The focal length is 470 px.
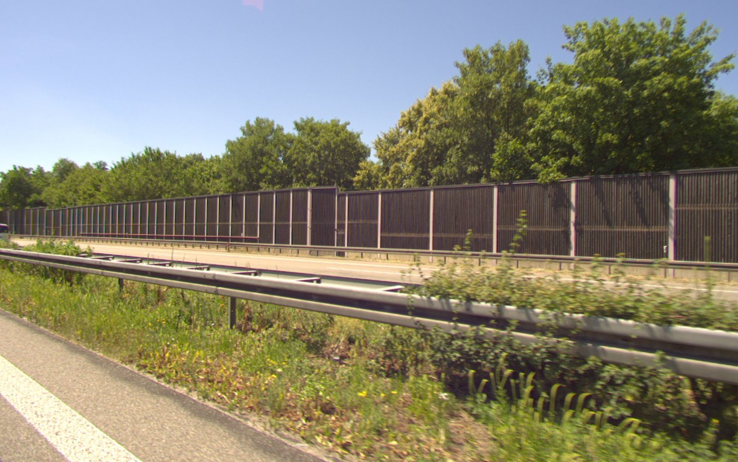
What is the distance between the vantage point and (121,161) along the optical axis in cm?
6169

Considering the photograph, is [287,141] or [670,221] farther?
[287,141]

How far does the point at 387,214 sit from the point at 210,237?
19.7 meters

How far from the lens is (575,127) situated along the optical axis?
23.8 meters

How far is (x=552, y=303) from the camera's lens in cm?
996

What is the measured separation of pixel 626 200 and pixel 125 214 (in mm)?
51606

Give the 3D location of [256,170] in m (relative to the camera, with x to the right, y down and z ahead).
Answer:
(-10.14, -5.24, 41.66)

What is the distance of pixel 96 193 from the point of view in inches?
2426

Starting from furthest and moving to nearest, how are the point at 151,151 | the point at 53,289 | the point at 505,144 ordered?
the point at 151,151 → the point at 505,144 → the point at 53,289

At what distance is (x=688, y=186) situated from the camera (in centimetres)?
2004

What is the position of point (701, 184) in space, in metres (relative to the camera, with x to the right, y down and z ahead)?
(13.62, -1.87, 19.71)

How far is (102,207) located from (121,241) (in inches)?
397

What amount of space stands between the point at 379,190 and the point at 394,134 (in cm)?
705

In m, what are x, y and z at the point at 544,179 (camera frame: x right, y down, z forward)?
(8.61, -2.46, 23.36)

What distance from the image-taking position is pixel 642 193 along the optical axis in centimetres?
2112

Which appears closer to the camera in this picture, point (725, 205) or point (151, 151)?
point (725, 205)

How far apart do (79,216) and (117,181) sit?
938 cm

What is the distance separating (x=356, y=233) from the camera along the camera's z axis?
105 feet

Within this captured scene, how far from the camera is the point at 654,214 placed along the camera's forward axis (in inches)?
821

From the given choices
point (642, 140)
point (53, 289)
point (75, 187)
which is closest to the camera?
point (53, 289)

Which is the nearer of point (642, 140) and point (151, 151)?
point (642, 140)

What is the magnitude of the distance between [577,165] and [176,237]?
123 feet

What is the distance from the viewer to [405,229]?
2929cm
